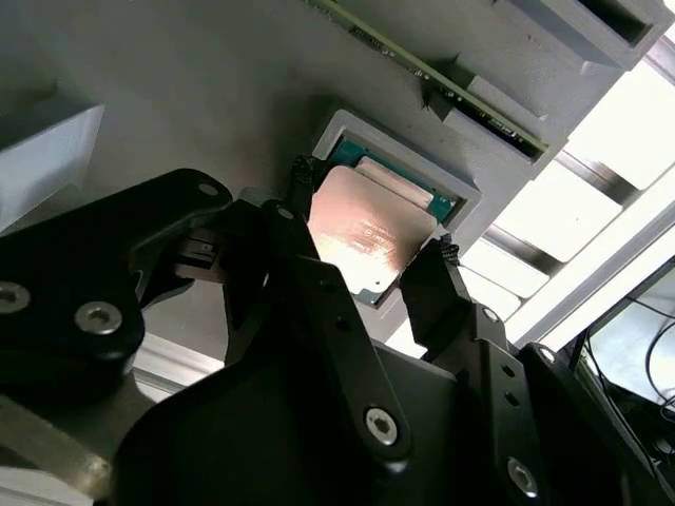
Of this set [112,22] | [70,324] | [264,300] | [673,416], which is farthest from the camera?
[673,416]

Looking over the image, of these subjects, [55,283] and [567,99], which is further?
[567,99]

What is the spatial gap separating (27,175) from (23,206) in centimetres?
1.1

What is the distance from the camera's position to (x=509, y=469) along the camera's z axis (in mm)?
65

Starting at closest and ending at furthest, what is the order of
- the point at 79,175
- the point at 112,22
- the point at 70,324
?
the point at 70,324
the point at 112,22
the point at 79,175

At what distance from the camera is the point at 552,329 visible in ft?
0.658

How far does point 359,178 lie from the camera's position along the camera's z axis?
0.135 metres

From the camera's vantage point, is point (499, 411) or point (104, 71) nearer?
point (499, 411)

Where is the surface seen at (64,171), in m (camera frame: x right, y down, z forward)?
(-0.091, -0.027, 0.140)

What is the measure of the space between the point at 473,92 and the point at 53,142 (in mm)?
123

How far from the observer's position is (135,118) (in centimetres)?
14.1

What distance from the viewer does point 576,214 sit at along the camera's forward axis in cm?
16.7

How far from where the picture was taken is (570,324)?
19.8 centimetres

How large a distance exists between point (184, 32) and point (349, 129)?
58 mm

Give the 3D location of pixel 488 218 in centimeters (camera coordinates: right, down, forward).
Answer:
(5.8, -1.2, 16.0)

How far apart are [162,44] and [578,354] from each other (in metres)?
1.098

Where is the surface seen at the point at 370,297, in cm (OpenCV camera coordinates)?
(1.4, 1.8, 16.6)

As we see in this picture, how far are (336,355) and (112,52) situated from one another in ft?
0.399

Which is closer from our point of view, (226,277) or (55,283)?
(55,283)

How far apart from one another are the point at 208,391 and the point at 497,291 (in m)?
0.155

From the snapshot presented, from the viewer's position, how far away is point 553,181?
15.9 centimetres

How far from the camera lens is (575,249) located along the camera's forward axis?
0.176 m

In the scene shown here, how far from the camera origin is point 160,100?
0.138 m
